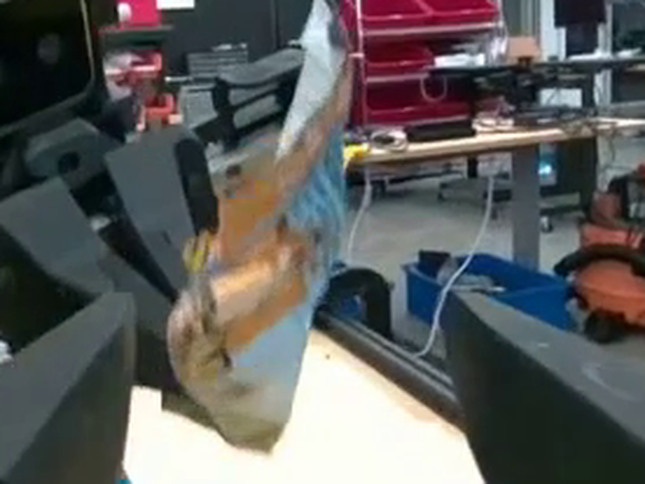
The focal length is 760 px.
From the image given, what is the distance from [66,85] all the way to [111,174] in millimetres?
36

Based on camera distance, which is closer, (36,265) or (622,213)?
(36,265)

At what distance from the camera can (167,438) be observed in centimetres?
55.0

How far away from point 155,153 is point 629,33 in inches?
224.64

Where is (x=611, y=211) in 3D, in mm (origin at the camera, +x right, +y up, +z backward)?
(1041, 118, -2936)

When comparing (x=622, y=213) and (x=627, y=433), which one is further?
(x=622, y=213)

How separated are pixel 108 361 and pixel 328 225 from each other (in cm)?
6.6

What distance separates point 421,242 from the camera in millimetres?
3830

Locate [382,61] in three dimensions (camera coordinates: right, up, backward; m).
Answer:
(0.360, 1.145, -4.836)

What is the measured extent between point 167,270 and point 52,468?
12.4cm

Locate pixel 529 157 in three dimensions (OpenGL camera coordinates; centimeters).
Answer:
(83.5, 35.3, -324.5)

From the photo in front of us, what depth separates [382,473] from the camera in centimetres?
50.3

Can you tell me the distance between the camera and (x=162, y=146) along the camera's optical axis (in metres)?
0.217

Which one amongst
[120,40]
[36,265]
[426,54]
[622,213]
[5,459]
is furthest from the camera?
[426,54]

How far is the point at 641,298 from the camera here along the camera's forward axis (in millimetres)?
2825

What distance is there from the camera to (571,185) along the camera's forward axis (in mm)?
3760

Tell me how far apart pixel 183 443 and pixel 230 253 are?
17.22 inches

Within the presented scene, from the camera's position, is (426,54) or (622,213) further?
(426,54)

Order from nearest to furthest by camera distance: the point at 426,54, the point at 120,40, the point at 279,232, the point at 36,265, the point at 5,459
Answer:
1. the point at 5,459
2. the point at 279,232
3. the point at 36,265
4. the point at 120,40
5. the point at 426,54

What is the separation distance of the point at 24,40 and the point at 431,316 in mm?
2895

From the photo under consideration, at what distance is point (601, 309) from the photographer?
2923 millimetres

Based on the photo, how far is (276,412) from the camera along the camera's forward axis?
0.165 metres

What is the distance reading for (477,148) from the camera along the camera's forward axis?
2.806 metres
